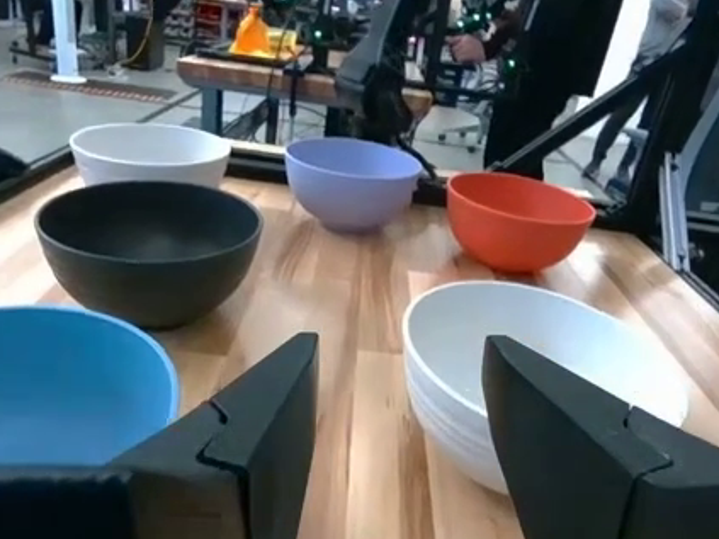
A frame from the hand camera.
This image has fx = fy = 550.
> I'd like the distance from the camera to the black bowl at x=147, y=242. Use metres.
approx. 0.433 metres
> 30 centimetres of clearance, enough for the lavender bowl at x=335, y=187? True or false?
true
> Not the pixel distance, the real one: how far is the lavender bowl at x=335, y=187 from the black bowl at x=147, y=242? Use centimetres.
approx. 18.4 centimetres
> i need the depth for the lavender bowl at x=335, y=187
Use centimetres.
approx. 53.2 centimetres
